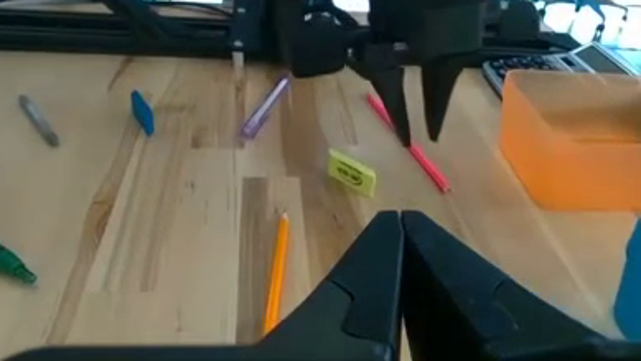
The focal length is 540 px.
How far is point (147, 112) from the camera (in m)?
0.453
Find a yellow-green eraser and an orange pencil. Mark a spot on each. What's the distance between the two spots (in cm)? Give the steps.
Yellow-green eraser: pixel (346, 170), depth ≈ 41.8 cm
Orange pencil: pixel (284, 220), depth ≈ 37.4 cm
Gap in the image plane ≈ 5.4 cm
Depth gap = 41.8 − 37.4 = 4.4 cm
Total distance = √(gap in the image plane² + depth gap²) = √(5.4² + 4.4²) = 7.0 cm
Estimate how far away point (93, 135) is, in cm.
44.1
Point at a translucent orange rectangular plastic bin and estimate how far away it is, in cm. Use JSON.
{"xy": [602, 159], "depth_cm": 39.7}
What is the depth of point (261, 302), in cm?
31.5
